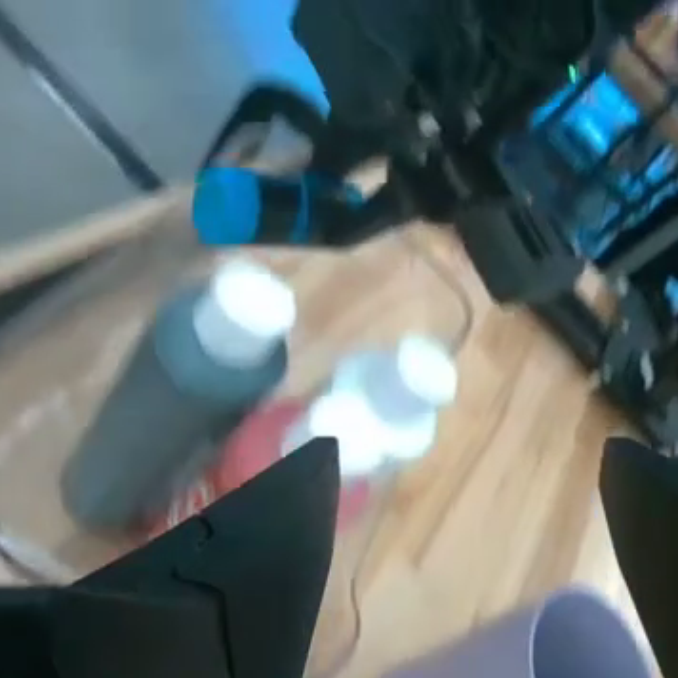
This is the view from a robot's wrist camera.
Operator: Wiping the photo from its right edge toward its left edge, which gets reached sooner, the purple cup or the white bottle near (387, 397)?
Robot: The purple cup
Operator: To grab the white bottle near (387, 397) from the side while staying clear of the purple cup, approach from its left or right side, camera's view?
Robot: Left
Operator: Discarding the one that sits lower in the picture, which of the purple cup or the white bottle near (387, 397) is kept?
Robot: The white bottle
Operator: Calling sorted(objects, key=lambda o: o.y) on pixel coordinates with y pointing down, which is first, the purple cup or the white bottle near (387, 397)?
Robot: The white bottle
